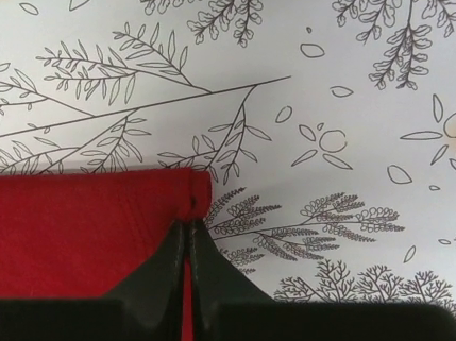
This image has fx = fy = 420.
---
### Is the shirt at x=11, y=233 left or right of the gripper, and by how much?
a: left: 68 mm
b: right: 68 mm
a

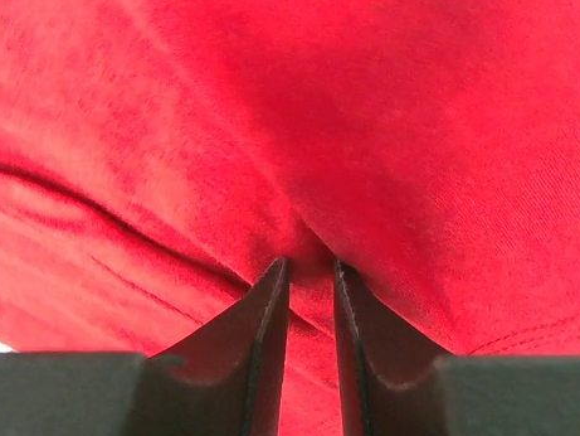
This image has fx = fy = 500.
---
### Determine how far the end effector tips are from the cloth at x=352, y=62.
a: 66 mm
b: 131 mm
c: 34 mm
a

